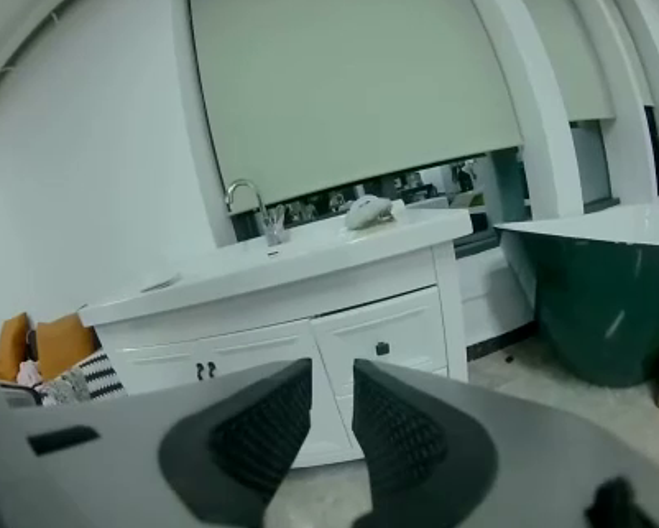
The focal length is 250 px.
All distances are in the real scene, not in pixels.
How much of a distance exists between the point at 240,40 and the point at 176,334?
1381 mm

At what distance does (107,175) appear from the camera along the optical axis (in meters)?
0.943

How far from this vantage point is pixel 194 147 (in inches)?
37.36

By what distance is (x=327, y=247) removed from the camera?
48.1 cm

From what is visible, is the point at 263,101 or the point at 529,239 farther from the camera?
the point at 263,101

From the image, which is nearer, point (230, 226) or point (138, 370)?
point (138, 370)

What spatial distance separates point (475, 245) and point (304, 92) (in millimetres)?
1138

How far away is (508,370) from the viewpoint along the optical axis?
0.948m

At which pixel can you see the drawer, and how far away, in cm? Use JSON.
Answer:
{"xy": [382, 342], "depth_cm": 56.1}

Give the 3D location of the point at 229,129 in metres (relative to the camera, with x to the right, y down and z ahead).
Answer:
(-0.497, -0.655, 1.063)

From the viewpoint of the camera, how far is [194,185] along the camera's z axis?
948 millimetres

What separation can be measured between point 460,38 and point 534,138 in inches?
26.14

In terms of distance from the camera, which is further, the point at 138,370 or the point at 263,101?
the point at 263,101

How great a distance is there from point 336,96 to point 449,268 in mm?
975

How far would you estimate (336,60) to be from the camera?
97.2 centimetres

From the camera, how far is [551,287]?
0.677 metres

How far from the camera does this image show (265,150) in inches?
42.81

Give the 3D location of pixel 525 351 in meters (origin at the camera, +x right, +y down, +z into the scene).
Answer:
(0.945, 0.444, 1.005)
